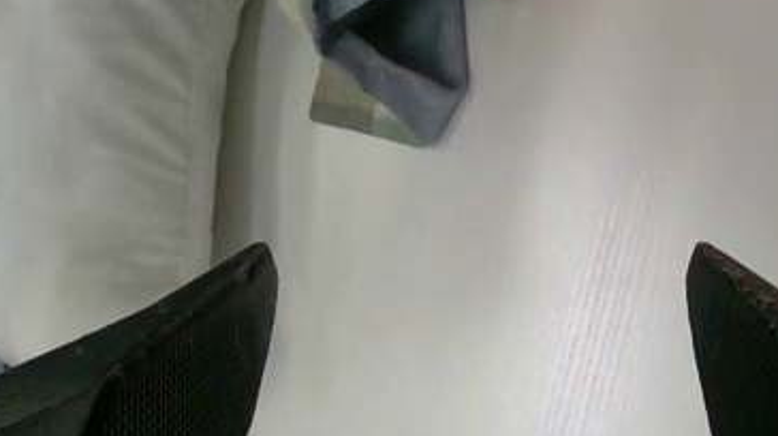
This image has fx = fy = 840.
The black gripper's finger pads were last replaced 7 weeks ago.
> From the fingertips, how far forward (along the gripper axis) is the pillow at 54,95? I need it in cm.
24.7
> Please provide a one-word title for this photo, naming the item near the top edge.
Cloth
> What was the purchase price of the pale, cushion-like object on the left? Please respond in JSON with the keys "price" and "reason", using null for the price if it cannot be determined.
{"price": null, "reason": "The purchase price cannot be determined from the photo."}
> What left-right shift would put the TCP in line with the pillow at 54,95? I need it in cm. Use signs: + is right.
-25.0
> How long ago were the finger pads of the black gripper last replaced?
7 weeks ago.
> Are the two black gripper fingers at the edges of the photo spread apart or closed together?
The two gripper fingers are spread apart.
